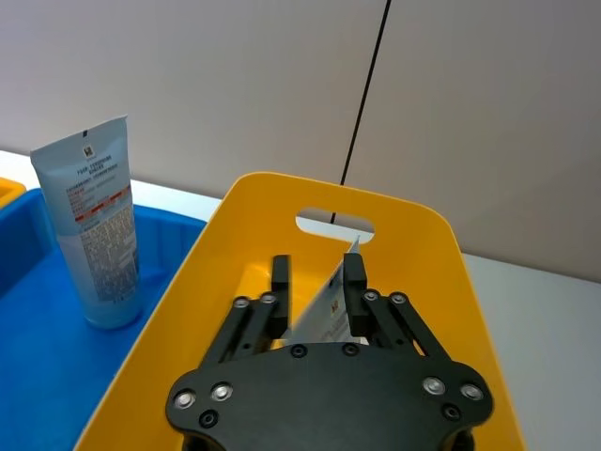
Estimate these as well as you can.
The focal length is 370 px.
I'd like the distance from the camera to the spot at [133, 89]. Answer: The spot at [133, 89] sits 0.428 metres from the camera.
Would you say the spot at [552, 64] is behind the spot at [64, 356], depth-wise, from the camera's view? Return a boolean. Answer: true
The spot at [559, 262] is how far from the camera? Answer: From where the picture was taken, the spot at [559, 262] is about 0.478 metres away.
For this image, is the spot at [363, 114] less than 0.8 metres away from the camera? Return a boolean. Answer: true
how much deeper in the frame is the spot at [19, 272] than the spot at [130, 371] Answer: Compared with the spot at [130, 371], the spot at [19, 272] is farther from the lens by 0.162 metres.
